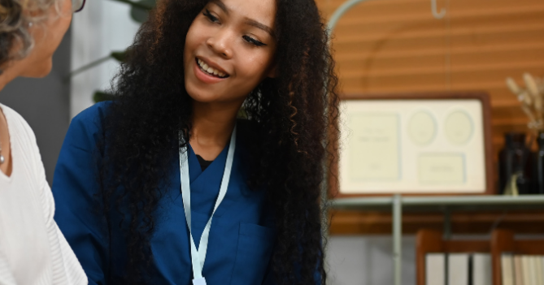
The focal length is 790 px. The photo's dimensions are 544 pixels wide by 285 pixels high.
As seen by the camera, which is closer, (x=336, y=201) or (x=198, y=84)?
(x=198, y=84)

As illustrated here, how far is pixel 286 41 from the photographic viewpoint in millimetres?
1645

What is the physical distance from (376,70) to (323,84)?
5.05 ft

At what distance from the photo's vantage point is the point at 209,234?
1.55 m

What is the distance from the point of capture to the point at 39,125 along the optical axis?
2949 mm

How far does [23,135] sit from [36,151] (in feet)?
0.11

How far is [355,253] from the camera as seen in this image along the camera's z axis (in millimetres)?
3202

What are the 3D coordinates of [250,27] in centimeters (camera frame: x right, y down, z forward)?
(-5, -23, 161)

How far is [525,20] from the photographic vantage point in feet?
10.2

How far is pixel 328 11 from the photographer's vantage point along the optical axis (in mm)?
3313

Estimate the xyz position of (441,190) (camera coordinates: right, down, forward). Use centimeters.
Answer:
(61, 17, 287)

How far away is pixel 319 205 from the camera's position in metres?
1.68

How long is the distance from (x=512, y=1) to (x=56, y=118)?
183 centimetres

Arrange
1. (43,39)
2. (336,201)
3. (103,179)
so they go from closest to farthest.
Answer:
(43,39) < (103,179) < (336,201)

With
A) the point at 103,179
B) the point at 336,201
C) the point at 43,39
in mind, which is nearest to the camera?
the point at 43,39

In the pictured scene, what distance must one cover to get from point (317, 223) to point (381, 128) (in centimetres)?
135

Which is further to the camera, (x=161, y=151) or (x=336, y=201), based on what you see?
(x=336, y=201)

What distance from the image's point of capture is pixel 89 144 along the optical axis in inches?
61.4

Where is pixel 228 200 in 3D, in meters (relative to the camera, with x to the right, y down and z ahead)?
(-0.09, 0.12, 1.60)

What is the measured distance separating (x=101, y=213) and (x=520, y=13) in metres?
2.15

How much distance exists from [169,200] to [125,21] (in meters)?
2.07

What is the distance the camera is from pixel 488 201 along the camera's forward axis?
2.68 meters
